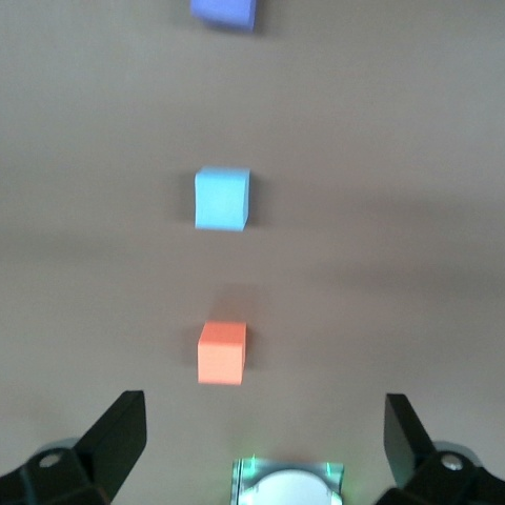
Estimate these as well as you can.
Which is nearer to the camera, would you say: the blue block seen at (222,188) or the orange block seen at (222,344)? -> The blue block
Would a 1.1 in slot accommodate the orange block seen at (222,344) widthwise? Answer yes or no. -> No
